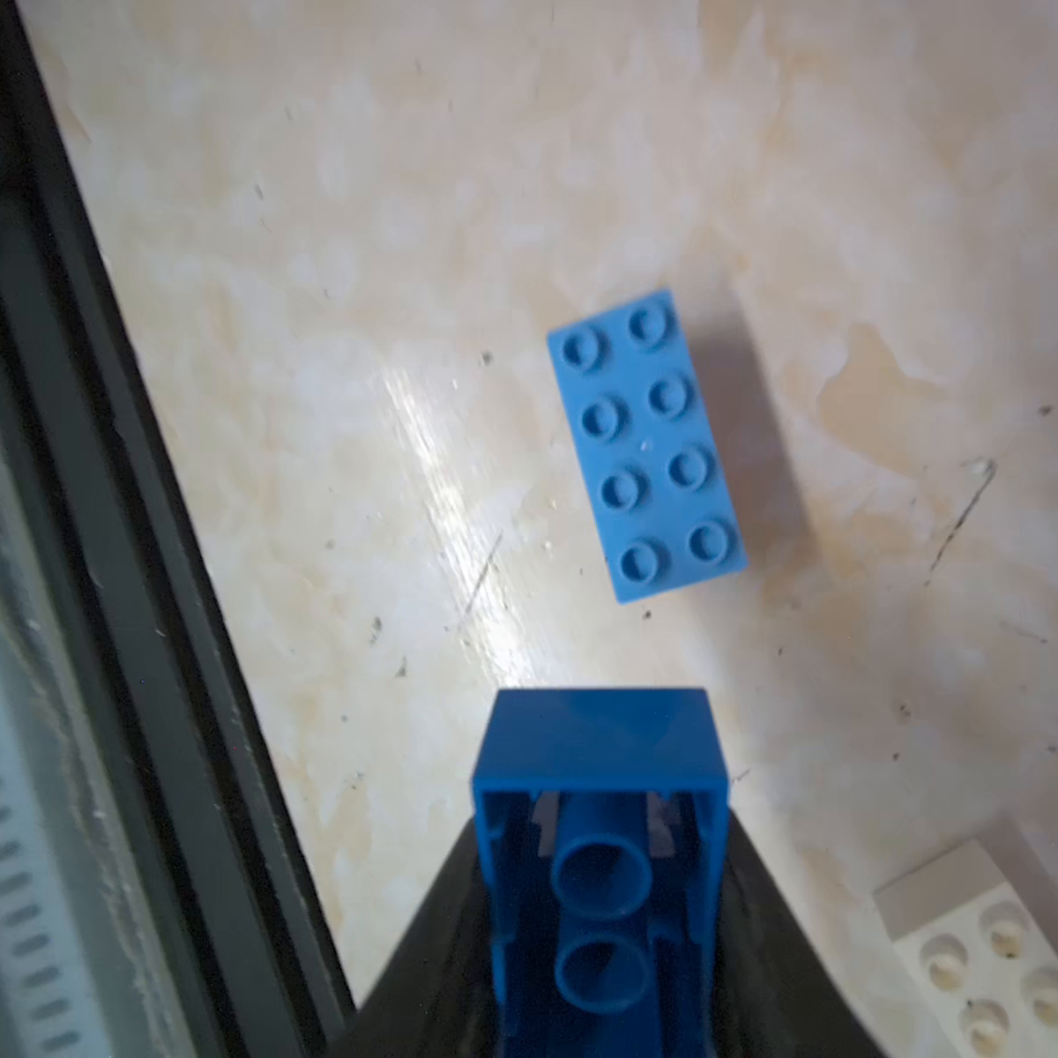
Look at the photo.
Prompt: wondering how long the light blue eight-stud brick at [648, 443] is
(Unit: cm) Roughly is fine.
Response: 6 cm

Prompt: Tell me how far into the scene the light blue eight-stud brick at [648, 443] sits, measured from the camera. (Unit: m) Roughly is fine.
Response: 0.14 m

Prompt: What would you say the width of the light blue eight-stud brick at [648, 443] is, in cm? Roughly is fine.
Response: 3 cm

